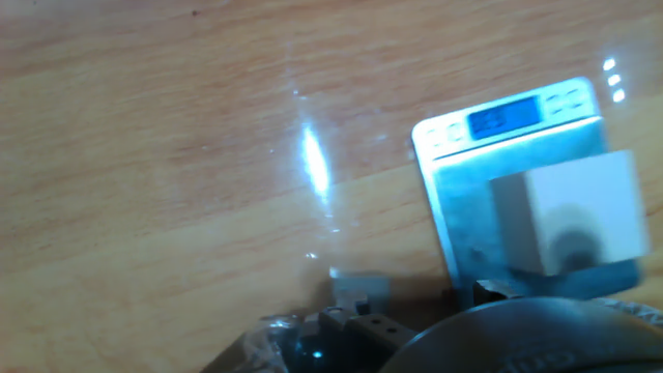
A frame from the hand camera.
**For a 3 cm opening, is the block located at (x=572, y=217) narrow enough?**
No

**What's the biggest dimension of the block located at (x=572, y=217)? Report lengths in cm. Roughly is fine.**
7 cm

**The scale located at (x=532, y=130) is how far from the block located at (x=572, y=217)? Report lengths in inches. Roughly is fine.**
3 in

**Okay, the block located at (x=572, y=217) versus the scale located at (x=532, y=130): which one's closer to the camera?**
The block

